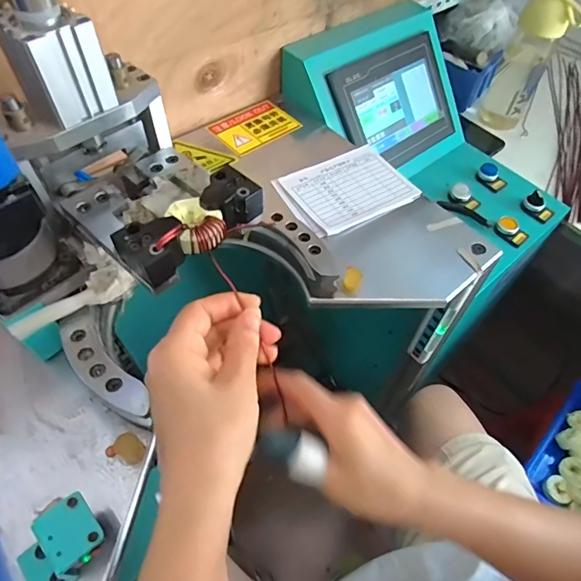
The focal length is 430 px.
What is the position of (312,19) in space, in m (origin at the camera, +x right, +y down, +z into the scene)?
(0.030, -0.346, 0.565)

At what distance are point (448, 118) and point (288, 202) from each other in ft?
1.185

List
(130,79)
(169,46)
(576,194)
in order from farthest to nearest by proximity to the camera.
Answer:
(576,194) → (169,46) → (130,79)

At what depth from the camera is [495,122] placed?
2.605 ft

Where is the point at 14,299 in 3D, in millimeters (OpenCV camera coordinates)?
(-185, 6, 305)

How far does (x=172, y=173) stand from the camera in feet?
1.122

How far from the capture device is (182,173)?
0.342m

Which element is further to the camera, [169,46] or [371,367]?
[371,367]

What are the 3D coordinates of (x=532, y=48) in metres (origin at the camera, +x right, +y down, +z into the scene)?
(0.400, -0.398, 0.703)

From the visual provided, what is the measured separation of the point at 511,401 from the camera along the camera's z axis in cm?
108.8

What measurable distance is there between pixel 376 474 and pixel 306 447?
0.053 m

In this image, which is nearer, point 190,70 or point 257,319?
point 257,319

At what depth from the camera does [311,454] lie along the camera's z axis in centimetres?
28.8

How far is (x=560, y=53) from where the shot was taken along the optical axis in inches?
38.17

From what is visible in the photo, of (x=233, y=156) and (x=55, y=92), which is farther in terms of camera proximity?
(x=233, y=156)

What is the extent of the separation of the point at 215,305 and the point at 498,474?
455 millimetres

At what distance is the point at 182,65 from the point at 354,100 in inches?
8.66

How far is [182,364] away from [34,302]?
0.470ft

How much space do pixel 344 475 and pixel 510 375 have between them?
96.7 cm

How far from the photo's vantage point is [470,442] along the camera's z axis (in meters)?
0.577

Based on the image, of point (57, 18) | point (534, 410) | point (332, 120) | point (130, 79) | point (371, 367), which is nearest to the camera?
point (57, 18)

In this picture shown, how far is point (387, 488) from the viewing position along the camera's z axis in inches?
11.54

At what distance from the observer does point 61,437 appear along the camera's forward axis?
0.322 metres
